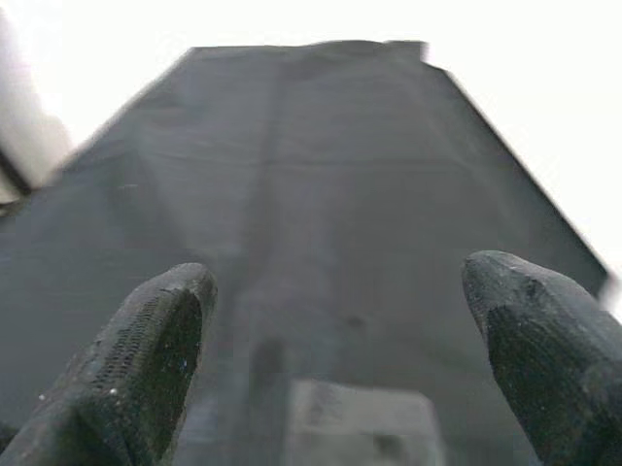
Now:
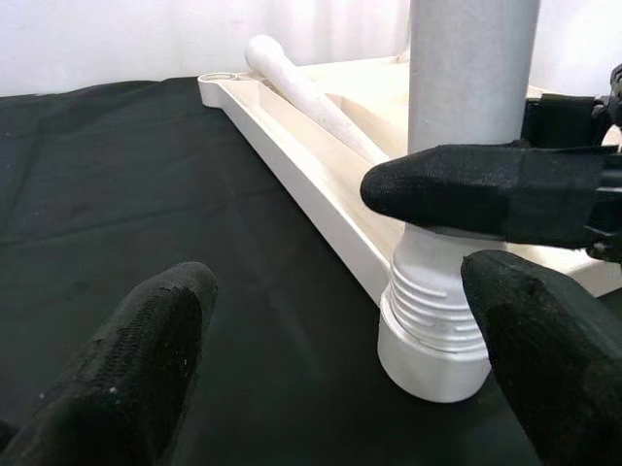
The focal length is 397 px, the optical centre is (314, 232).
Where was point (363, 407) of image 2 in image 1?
out of view
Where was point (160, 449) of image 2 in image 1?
on the gripper
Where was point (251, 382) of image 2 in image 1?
hidden
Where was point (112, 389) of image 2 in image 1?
on the gripper
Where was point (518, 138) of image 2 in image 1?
out of view
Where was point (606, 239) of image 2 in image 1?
out of view
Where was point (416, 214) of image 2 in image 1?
on the gripper
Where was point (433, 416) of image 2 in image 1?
out of view
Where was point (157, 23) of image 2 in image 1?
out of view
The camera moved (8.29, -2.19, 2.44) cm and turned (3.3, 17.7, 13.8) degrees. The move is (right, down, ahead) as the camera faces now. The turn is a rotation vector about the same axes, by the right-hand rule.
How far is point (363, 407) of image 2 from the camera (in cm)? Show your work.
In image 1: out of view, so can't triangulate
Estimated depth: about 19.3 cm
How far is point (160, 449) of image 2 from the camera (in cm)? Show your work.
In image 1: it moves with the camera, so can't triangulate
Estimated depth: about 6.9 cm
